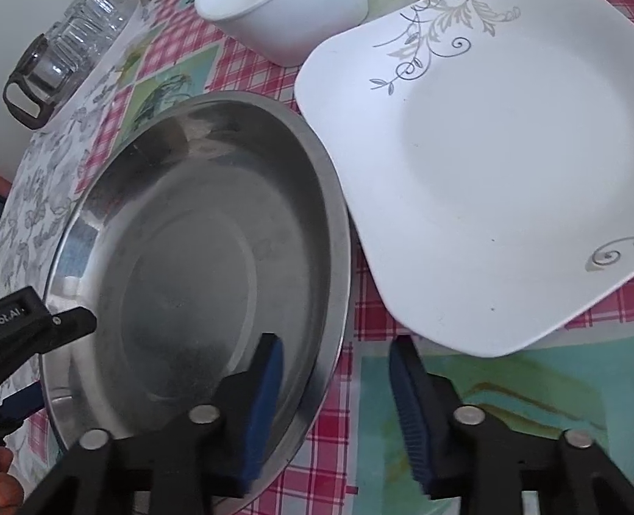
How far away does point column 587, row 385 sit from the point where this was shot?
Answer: roughly 4.0 in
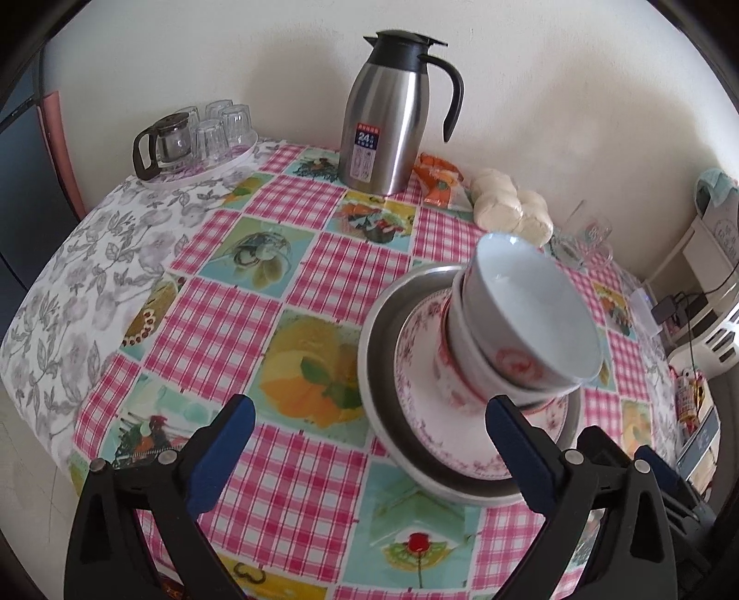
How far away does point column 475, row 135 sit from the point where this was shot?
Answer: roughly 17.8 in
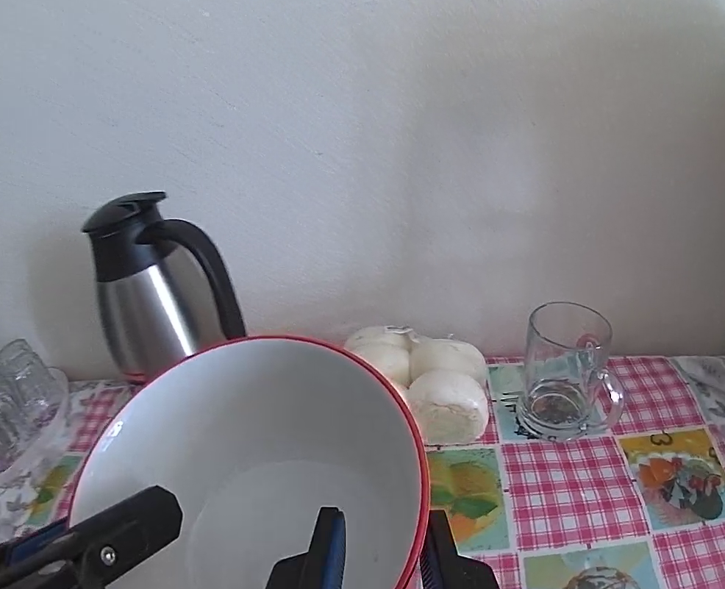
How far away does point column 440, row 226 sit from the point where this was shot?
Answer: roughly 19.9 in
